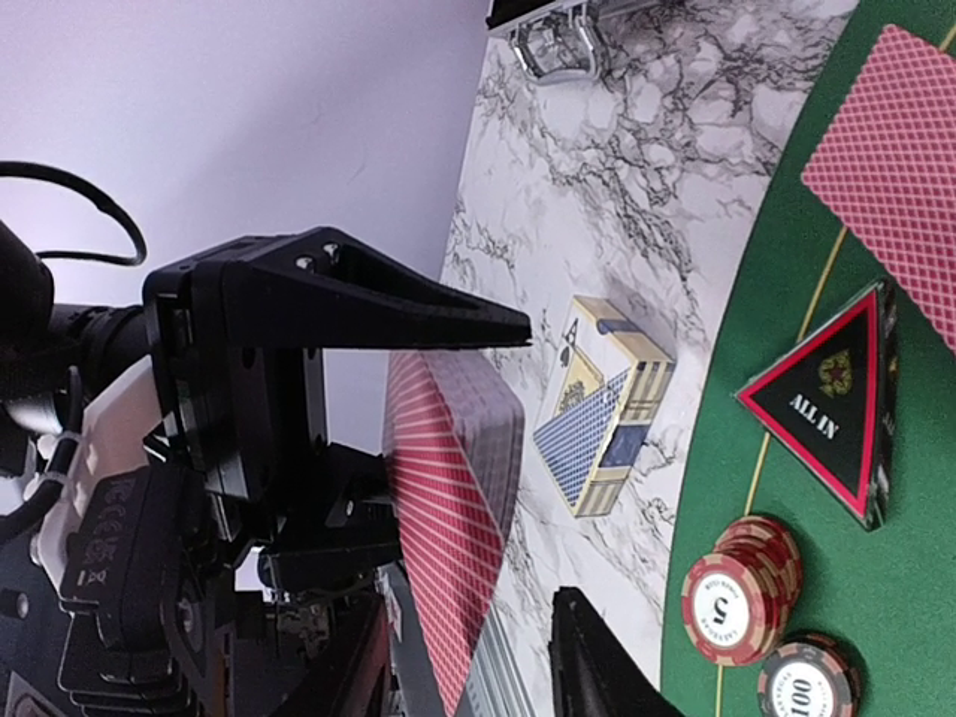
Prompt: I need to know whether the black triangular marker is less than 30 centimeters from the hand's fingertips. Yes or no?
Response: Yes

